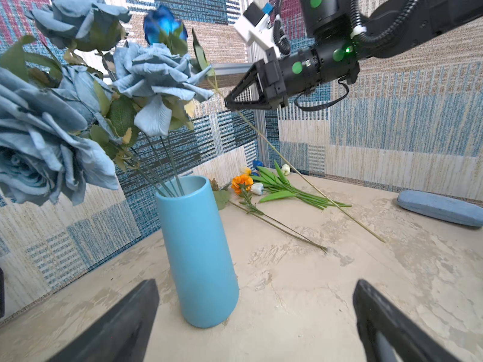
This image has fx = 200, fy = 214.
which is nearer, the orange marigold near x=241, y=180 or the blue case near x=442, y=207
blue case

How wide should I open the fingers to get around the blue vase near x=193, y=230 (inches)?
3.3

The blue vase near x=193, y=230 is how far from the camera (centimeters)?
26.5

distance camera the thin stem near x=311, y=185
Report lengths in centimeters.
69.3

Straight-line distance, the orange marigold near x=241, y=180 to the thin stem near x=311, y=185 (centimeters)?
24.1

